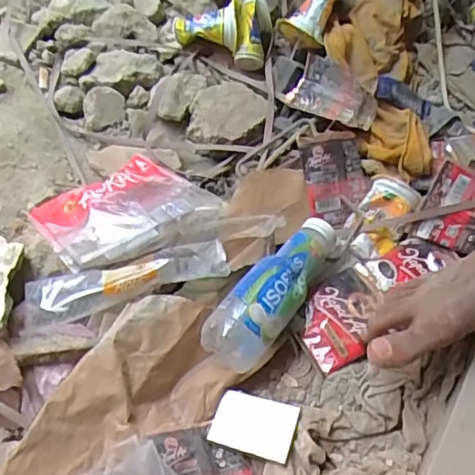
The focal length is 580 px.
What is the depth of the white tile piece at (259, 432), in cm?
52.8
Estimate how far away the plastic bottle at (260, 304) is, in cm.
57.1
